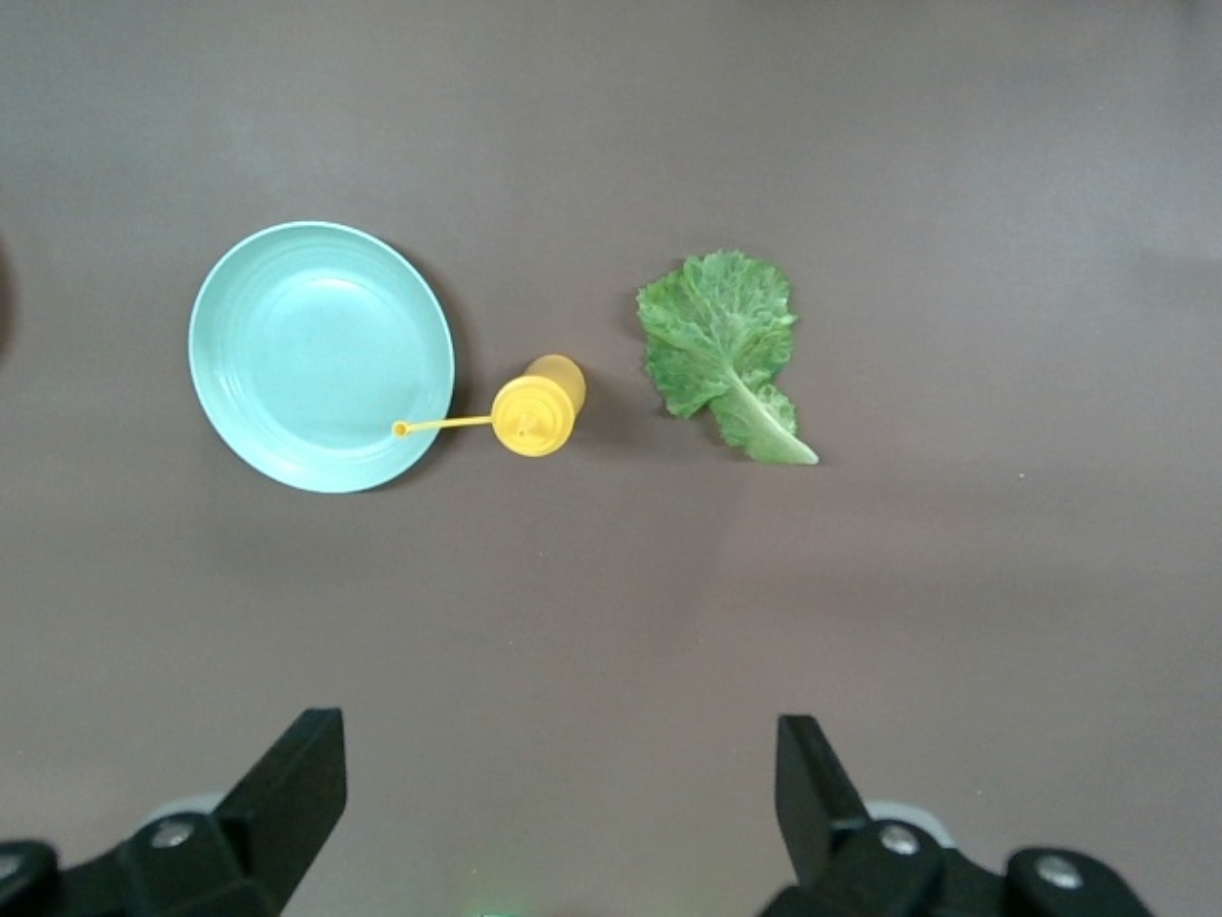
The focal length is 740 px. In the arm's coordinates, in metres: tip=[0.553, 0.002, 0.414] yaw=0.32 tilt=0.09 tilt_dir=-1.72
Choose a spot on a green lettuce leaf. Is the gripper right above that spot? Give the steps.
Green lettuce leaf: pixel (718, 319)
Spot straight below the gripper: (618, 433)
Gap right in the image: about 0.073 m
Gap up in the image: about 0.086 m
Image right, in the arm's axes = (cos(yaw), sin(yaw)) = (cos(0.32), sin(0.32)) = (0.949, 0.315)
Image up, in the arm's axes = (-sin(yaw), cos(yaw)) = (-0.315, 0.949)
Move = gap right * image right + gap up * image up = 0.073 * (0.949, 0.315) + 0.086 * (-0.315, 0.949) = (0.042, 0.105) m
Goal = tip + move = (0.553, 0.002) + (0.042, 0.105) = (0.595, 0.107) m
Distance to move = sqrt(0.042^2 + 0.105^2) = 0.113 m
Lined up (within 0.02 m)? 0.113 >= 0.02, so no
